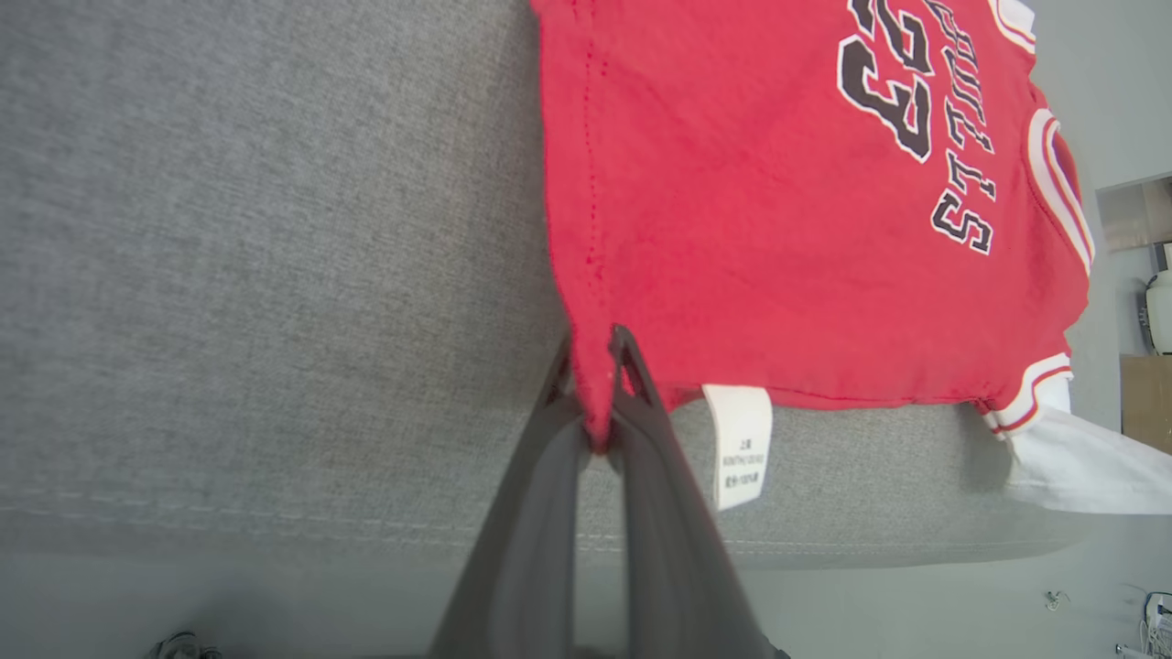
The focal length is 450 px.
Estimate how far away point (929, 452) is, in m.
0.235
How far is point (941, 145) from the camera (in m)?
0.236
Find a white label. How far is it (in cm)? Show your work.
Position in the image: (742, 444)
Edge pixels: (736, 387), (748, 500)
Size in pixels = √((748 − 736)² + (500 − 387)²) = 114 px
Actual size ≈ 3.2 cm
Depth = focal length × actual size ÷ size in pixels = 450 × 3.2 ÷ 114 = 12.6 cm
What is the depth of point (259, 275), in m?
0.100
